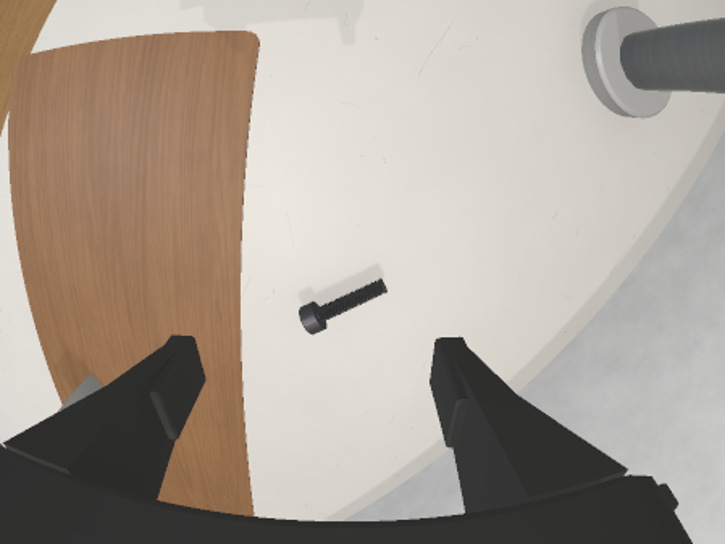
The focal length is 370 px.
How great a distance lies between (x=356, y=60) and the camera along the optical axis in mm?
211

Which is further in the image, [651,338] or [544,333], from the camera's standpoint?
[651,338]

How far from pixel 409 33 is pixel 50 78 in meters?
0.29

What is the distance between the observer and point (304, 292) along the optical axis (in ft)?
0.90

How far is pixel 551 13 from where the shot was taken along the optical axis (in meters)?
0.20

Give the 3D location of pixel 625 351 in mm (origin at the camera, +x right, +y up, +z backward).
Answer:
(353, -108, -398)

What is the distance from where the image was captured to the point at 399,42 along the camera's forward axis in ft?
0.68

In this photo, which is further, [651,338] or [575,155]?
[651,338]

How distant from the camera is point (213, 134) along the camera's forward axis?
0.737 ft

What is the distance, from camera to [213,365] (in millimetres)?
297

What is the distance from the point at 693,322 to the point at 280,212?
0.48 meters

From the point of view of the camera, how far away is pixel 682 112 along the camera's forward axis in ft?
0.72

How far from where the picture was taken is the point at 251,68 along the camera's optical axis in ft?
0.68

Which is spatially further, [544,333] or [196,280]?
[544,333]

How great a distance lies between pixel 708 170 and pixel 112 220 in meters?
0.77

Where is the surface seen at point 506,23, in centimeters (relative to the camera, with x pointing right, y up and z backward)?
(10.1, 17.2, -20.0)

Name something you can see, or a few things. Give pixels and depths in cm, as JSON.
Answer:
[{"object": "bolt", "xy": [318, 315], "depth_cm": 26.3}]

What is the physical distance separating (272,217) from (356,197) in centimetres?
6.0
